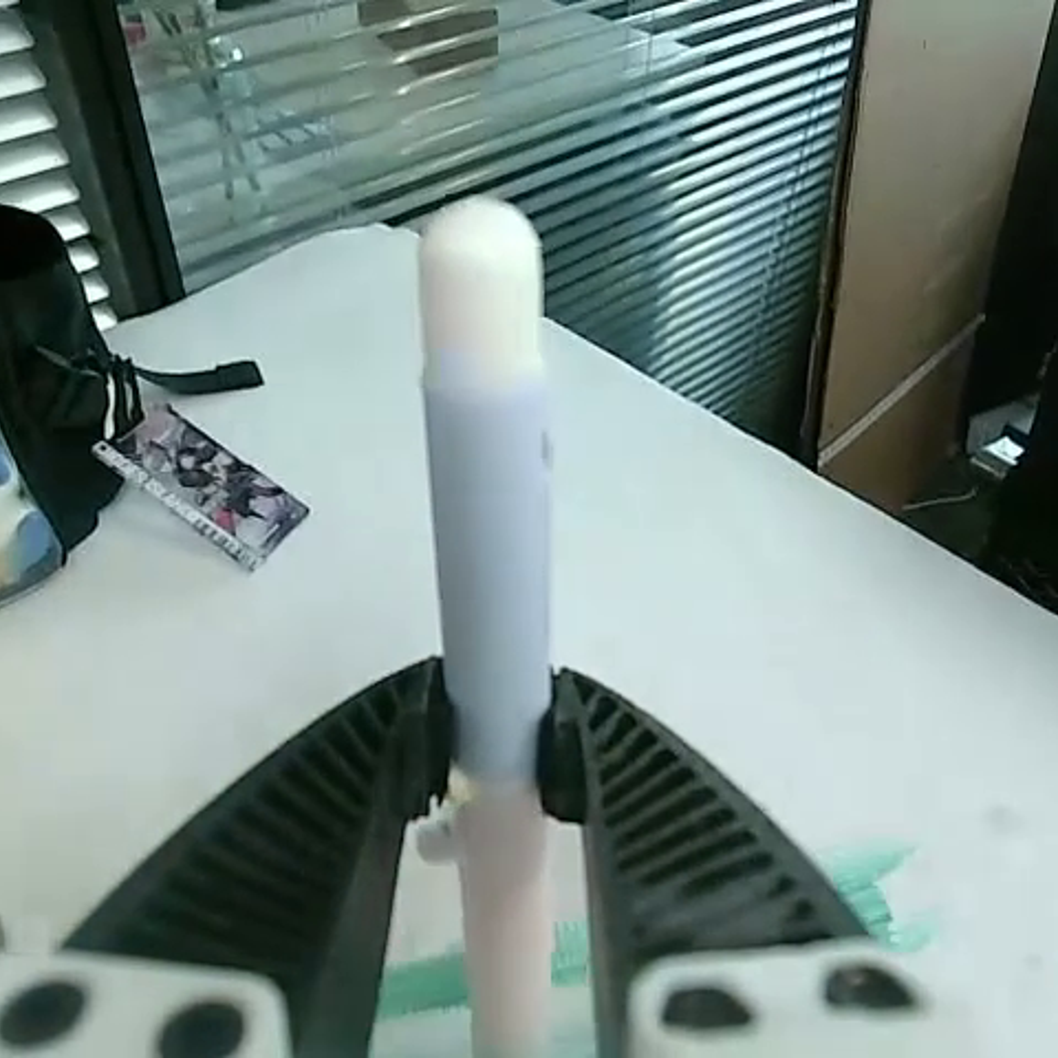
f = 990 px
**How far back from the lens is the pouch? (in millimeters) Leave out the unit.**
382

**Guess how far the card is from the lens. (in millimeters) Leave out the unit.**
518

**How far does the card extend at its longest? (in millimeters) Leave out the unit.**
94

